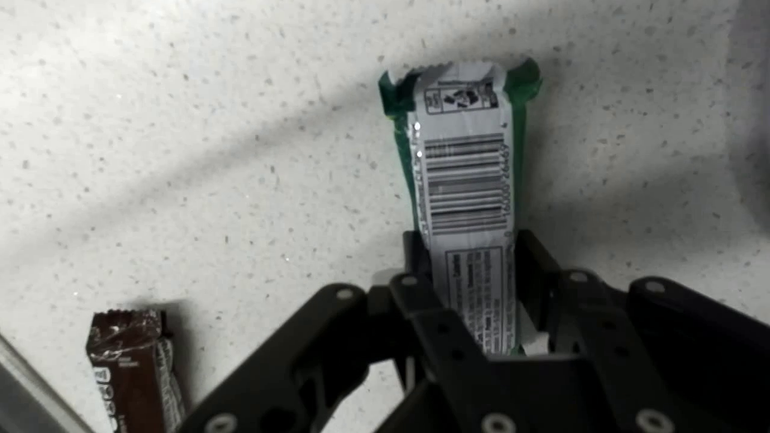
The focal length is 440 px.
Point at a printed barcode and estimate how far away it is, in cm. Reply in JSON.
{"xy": [464, 167], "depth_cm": 14.4}
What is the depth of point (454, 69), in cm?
13.9
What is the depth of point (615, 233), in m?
0.19
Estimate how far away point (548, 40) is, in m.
0.16
